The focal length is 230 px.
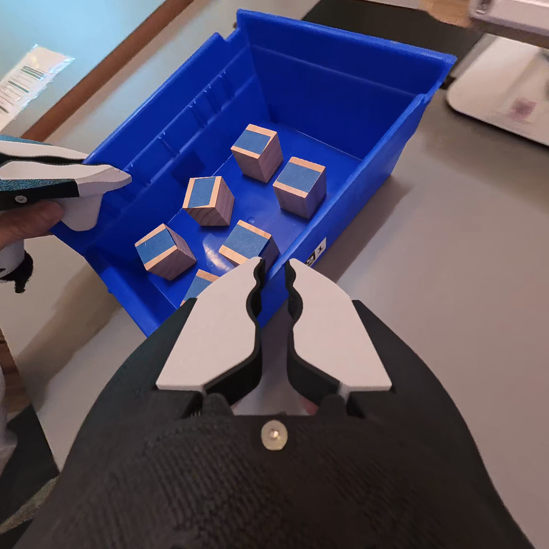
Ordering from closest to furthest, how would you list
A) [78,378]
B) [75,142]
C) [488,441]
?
[488,441] < [78,378] < [75,142]

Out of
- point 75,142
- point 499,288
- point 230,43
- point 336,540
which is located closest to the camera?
point 336,540

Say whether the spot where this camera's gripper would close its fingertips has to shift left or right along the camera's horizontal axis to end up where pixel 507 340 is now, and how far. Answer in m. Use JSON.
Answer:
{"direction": "right", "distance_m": 0.183}

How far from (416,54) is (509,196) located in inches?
6.08

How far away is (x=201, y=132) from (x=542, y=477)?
0.406 m

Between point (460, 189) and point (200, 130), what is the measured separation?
0.912ft

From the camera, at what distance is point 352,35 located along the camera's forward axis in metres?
0.178

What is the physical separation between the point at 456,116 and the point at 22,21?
3.432 feet

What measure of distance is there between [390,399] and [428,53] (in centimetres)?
21.8

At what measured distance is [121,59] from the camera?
17.60 inches

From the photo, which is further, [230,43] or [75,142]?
[75,142]

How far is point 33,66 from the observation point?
0.498 meters

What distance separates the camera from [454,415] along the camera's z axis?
0.057 m

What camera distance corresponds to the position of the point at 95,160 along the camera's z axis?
20.9 cm

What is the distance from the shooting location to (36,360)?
0.914 feet

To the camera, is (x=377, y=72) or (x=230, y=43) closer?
(x=377, y=72)

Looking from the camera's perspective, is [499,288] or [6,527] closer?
[499,288]

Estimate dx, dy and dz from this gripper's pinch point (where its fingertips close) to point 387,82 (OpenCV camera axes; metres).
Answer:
(0.090, -0.146, 0.039)

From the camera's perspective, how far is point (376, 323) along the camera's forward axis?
3.30 inches

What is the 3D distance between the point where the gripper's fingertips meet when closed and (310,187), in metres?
0.108

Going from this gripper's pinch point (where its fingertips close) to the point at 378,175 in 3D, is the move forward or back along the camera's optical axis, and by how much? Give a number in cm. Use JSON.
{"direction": "forward", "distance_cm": 5.3}

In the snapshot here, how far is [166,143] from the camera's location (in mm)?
240

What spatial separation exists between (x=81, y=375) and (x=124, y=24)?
0.643m

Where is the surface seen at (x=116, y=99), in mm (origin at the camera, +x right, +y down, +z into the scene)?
(-287, -318, 418)

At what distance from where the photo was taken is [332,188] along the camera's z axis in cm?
25.4

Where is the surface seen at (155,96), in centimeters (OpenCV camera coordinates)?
(-11.0, -16.4, 21.3)

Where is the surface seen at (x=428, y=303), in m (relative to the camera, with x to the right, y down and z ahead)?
(0.135, 0.025, 0.202)
